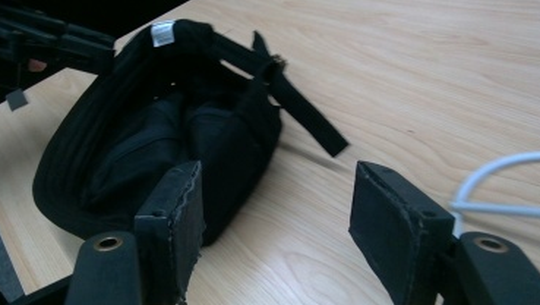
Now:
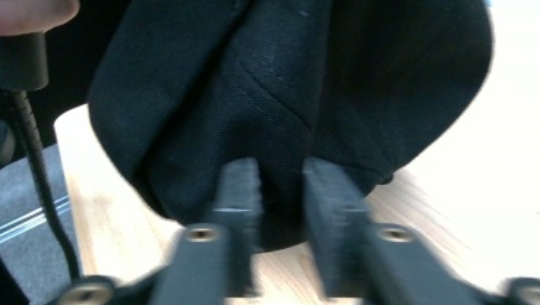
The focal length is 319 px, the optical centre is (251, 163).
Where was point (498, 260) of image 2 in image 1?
hidden
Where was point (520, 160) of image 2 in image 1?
[398, 90]
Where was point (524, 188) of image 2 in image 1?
[401, 112]
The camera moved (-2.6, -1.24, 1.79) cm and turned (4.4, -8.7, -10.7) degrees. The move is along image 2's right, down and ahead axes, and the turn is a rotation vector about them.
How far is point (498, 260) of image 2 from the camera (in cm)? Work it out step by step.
Match in image 1: hidden, so can't triangulate
Depth by eye: about 18.2 cm
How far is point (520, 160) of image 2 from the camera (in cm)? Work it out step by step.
Match in image 1: (398, 90)
Lens distortion: small
With the camera's turn undone = (398, 90) rotated by (-4.4, 8.7, 10.7) degrees = (469, 145)
Parallax in x = 469 - 520 = -51 px
Pixels from centre = 469 - 251 = 218 px
Depth = (focal length * move right - pixels from centre * move ahead) / parallax = (319 * (-2.6) - 218 * 1.79) / (-51) = (-829.4 - 390.22) / (-51) = -1219.62 / (-51) = 23.9 cm
